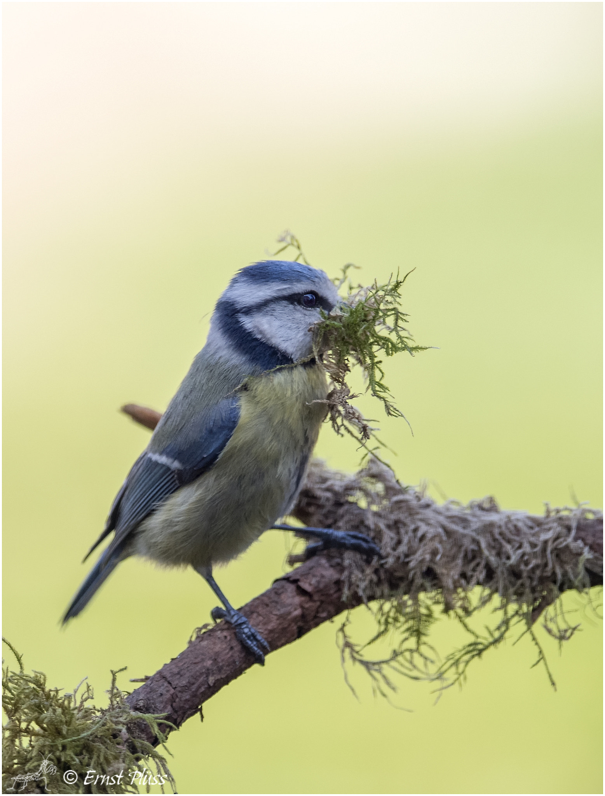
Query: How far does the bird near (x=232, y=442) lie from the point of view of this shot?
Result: 247 mm
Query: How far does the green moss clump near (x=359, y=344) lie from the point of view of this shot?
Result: 237 mm
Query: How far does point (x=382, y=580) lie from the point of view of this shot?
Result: 266 mm
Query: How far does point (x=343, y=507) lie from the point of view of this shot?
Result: 282 mm
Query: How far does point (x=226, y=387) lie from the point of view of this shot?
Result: 250 mm
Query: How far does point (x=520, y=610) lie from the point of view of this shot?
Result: 263 mm
